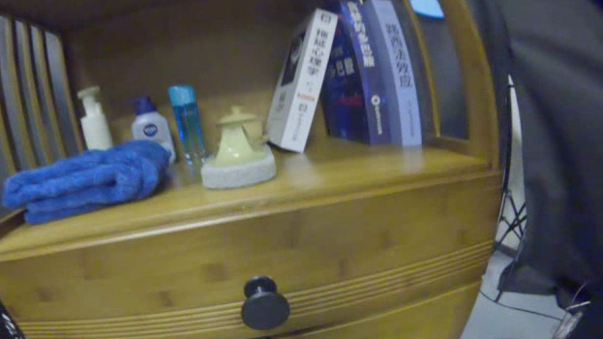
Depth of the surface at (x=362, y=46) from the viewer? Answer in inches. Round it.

I'd estimate 16 in.

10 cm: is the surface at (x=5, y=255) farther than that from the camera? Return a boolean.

true

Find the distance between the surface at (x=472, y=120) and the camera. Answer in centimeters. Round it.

That's 32 cm.

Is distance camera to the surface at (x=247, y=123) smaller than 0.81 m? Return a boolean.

true

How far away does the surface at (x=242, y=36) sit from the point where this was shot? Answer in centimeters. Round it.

Around 55 cm.

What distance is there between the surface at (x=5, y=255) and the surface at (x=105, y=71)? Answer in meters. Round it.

Roughly 0.44 m.

